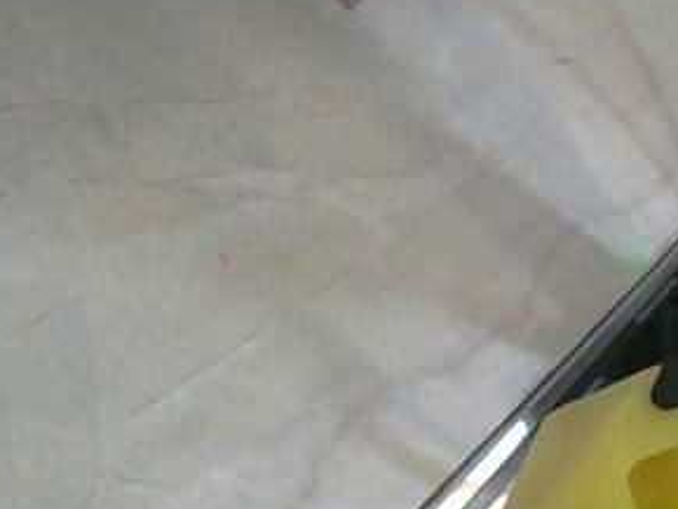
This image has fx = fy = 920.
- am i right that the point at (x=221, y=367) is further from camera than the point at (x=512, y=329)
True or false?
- false
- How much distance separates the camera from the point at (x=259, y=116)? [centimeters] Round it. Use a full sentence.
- The distance between the camera and the point at (x=259, y=116) comes out to 33 cm.
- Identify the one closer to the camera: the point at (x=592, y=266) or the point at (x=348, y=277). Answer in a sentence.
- Of the point at (x=592, y=266) and the point at (x=348, y=277), nearest the camera position is the point at (x=348, y=277).
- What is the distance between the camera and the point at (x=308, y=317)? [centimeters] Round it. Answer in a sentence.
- The point at (x=308, y=317) has a depth from the camera of 33 cm.
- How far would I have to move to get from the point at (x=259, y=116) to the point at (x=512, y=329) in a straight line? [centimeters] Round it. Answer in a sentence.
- A string stretched from the point at (x=259, y=116) to the point at (x=512, y=329) would measure 14 cm.
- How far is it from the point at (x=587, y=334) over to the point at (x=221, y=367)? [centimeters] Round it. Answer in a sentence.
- The estimated distance from the point at (x=221, y=367) to the point at (x=587, y=334) is 19 cm.
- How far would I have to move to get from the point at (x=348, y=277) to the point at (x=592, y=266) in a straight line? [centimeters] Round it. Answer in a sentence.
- A straight line from the point at (x=348, y=277) to the point at (x=592, y=266) would be 15 cm long.
